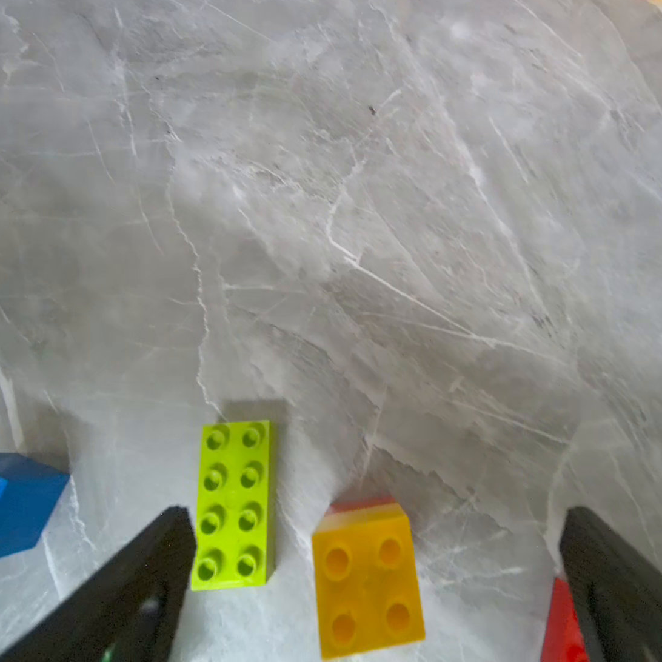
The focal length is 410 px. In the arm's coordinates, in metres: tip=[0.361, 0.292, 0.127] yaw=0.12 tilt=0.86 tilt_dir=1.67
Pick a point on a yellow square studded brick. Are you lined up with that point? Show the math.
Yellow square studded brick: pixel (365, 583)
Going straight down, the gripper lands at: (374, 517)
Gap right in the picture ≈ -0.002 m
Gap up in the picture ≈ -0.017 m
Picture right, in the arm's axes = (cos(yaw), sin(yaw)) = (cos(0.12), sin(0.12)) = (0.993, 0.120)
Picture up, in the arm's axes = (-sin(yaw), cos(yaw)) = (-0.120, 0.993)
Move = gap right × picture right + gap up × picture up = -0.002 × (0.993, 0.120) + (-0.017) × (-0.120, 0.993) = (0.000, -0.017) m
Goal = tip + move = (0.361, 0.292) + (0.000, -0.017) = (0.361, 0.275) m
Distance to move = √(0.000² + (-0.017)²) = 0.017 m
Lined up (within 0.02 m)? 0.017 < 0.02, so yes
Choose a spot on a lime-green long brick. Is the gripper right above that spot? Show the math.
Lime-green long brick: pixel (234, 504)
Going straight down, the gripper lands at: (374, 517)
Gap right in the picture ≈ -0.061 m
Gap up in the picture ≈ -0.001 m
Picture right, in the arm's axes = (cos(yaw), sin(yaw)) = (cos(0.12), sin(0.12)) = (0.993, 0.120)
Picture up, in the arm's axes = (-sin(yaw), cos(yaw)) = (-0.120, 0.993)
Move = gap right × picture right + gap up × picture up = -0.061 × (0.993, 0.120) + (-0.001) × (-0.120, 0.993) = (-0.060, -0.008) m
Goal = tip + move = (0.361, 0.292) + (-0.060, -0.008) = (0.301, 0.284) m
Distance to move = √((-0.060)² + (-0.008)²) = 0.061 m
Lined up (within 0.02 m)? 0.061 ≥ 0.02, so no
